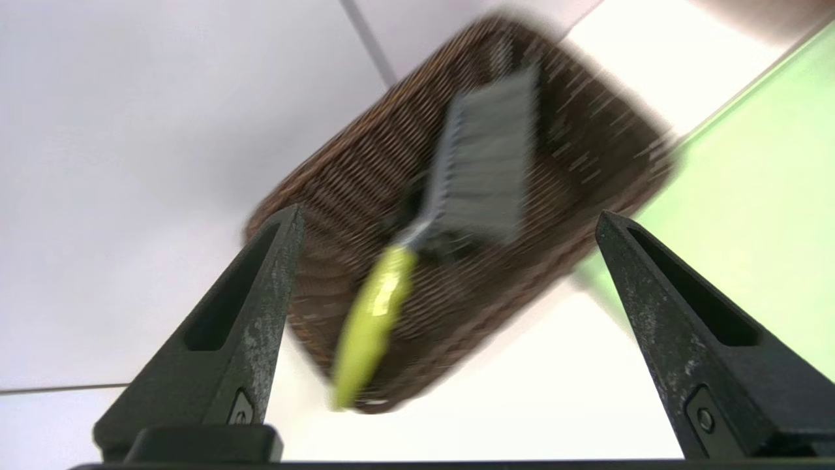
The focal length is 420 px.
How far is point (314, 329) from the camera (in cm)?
32.3
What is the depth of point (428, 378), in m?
0.286
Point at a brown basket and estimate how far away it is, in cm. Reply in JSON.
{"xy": [598, 168], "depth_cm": 34.8}
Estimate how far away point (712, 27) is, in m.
0.407
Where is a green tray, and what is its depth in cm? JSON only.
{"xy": [740, 214], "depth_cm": 34.9}
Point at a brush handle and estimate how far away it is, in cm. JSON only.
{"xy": [383, 292], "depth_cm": 29.6}
